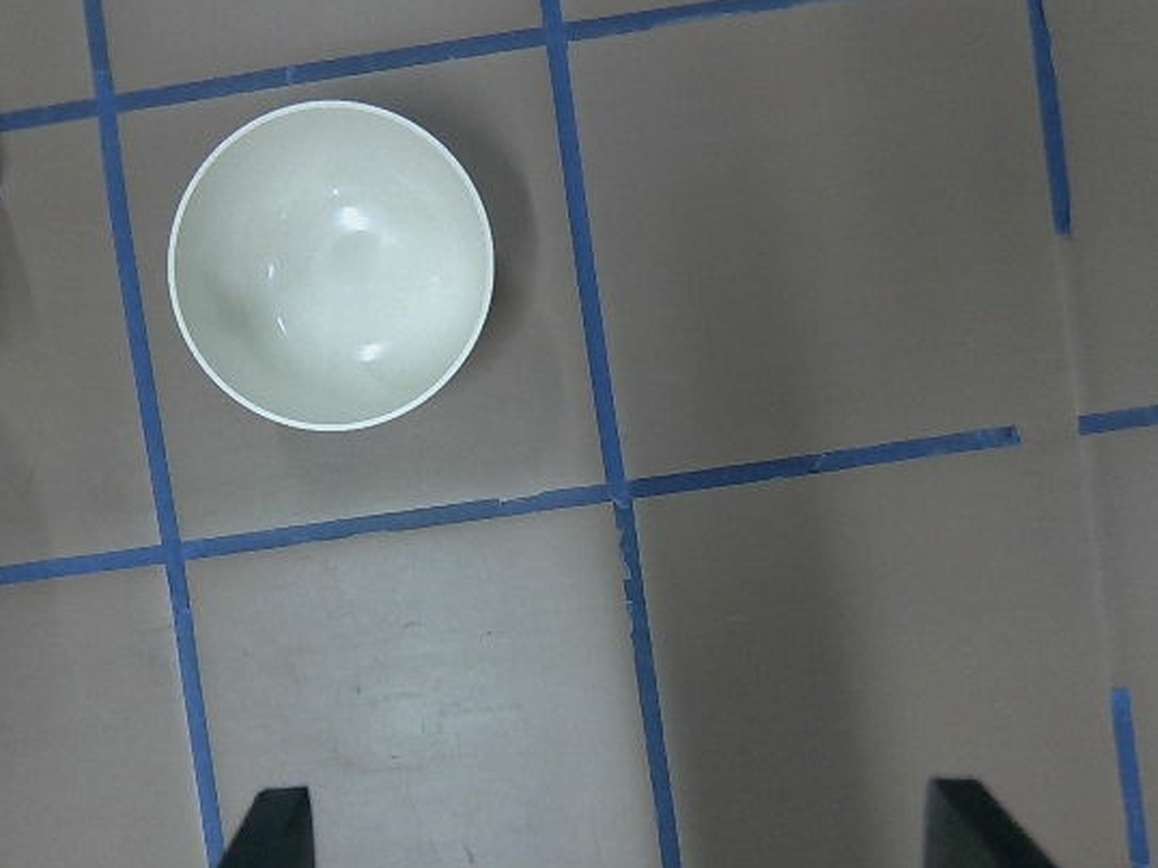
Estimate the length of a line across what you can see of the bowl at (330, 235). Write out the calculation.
Actual size ≈ 15.1 cm
Edges: (330, 102), (330, 429)
Size in the image = 429 - 102 = 327 px
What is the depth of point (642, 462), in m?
0.522
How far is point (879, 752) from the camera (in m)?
0.520
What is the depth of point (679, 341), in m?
0.519
